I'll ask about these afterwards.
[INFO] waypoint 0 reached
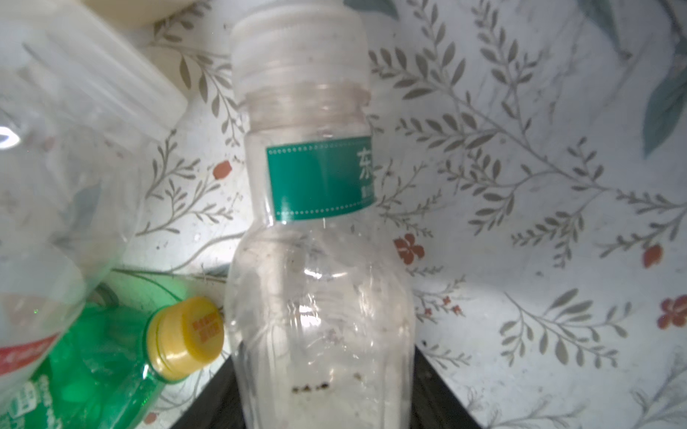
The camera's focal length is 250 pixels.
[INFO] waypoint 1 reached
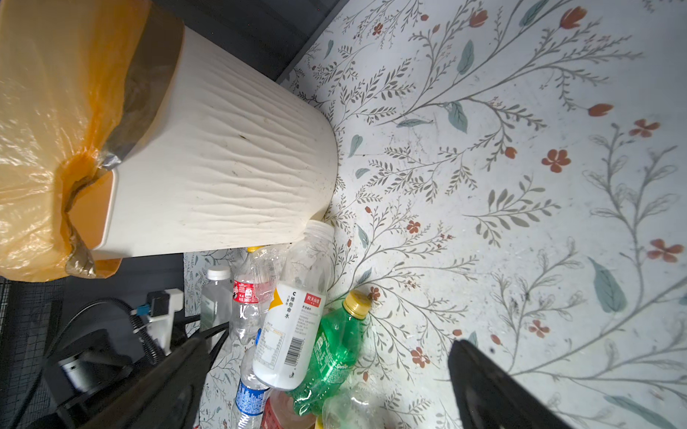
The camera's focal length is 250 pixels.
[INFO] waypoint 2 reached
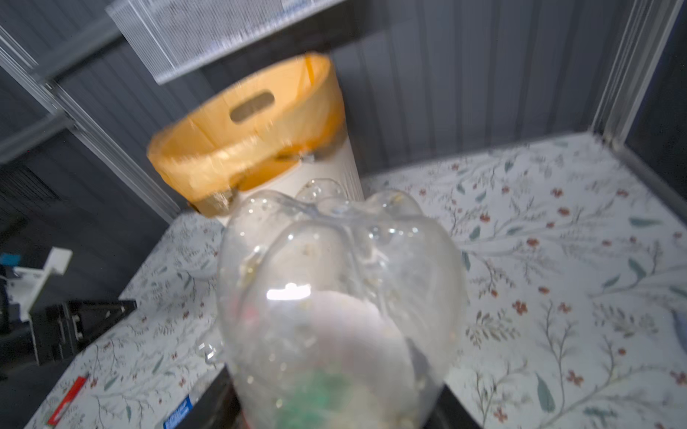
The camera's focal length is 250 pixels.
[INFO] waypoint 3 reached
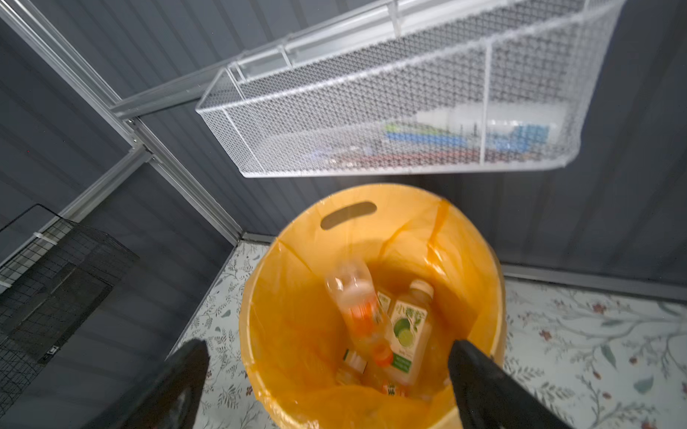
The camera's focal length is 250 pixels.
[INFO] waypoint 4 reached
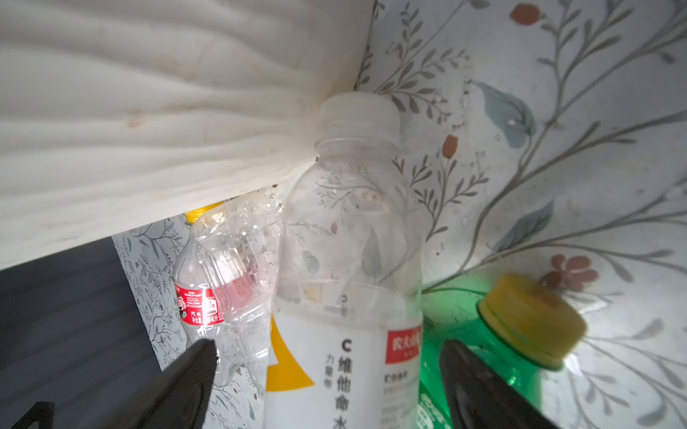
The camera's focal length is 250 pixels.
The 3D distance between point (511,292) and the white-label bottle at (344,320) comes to 66 mm.
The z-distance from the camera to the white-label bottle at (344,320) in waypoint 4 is 87 mm.
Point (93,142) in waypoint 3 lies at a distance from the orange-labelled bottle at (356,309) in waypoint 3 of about 677 mm.
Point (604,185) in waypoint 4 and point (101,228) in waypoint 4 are 183 mm apart.
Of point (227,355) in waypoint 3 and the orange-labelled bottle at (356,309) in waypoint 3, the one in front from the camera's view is the orange-labelled bottle at (356,309) in waypoint 3.
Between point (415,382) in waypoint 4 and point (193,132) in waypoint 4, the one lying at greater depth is point (415,382) in waypoint 4.
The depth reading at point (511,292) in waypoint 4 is 101 mm.
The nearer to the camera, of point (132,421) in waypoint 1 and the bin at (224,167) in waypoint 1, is point (132,421) in waypoint 1.
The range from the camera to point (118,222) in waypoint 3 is 578 mm.
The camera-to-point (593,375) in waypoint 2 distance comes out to 282 mm.
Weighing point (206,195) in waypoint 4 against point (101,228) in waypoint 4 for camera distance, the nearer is point (101,228) in waypoint 4.
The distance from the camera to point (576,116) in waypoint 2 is 524 mm.
